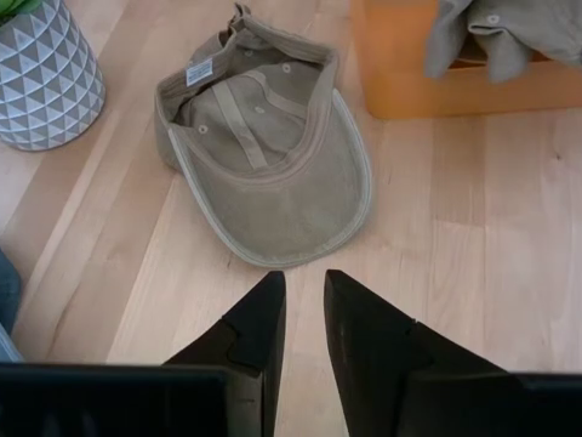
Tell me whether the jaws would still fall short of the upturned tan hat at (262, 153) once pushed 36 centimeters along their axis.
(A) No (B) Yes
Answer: A
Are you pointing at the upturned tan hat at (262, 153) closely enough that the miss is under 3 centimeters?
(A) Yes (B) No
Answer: A
